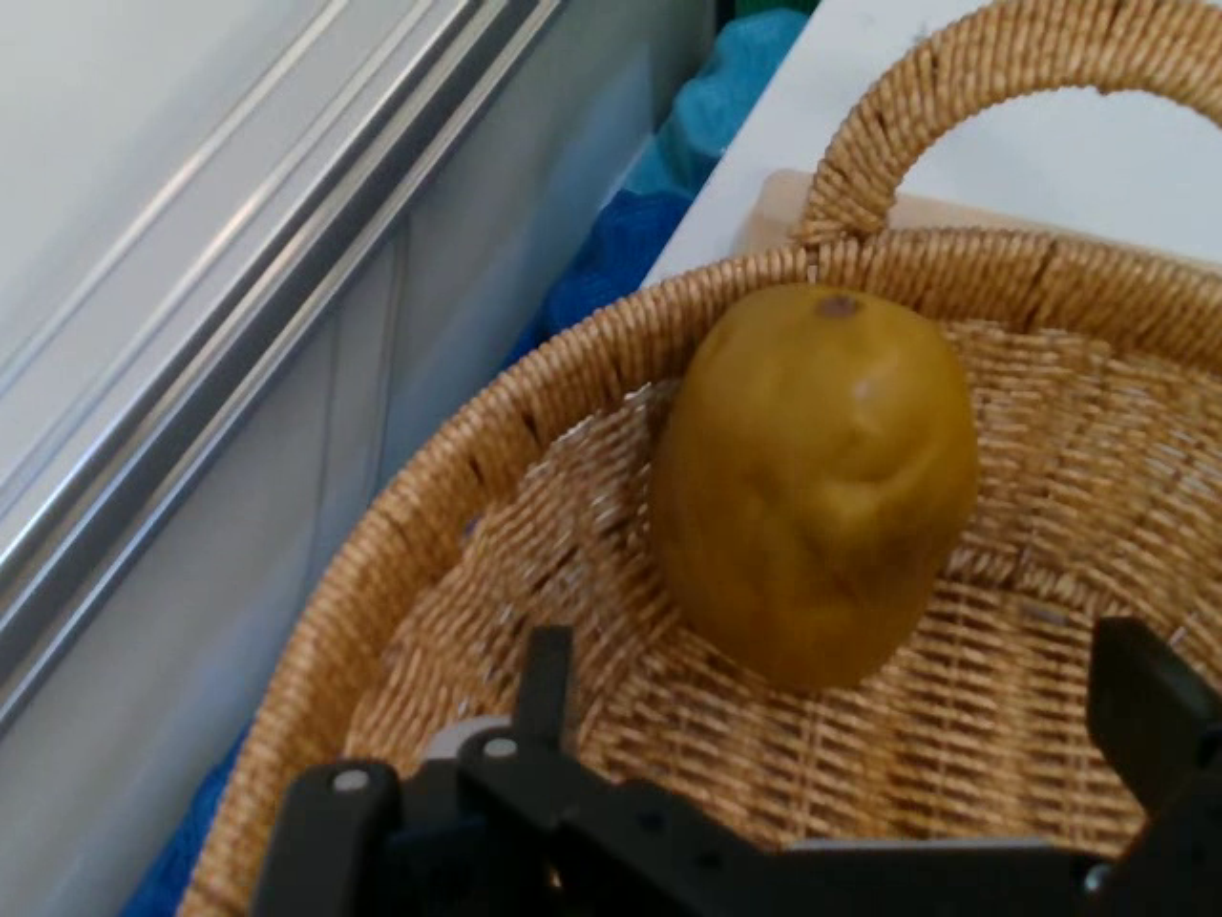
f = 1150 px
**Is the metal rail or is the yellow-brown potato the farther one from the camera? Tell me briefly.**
Looks like the metal rail.

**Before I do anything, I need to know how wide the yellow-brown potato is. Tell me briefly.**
Just about 0.06 metres.

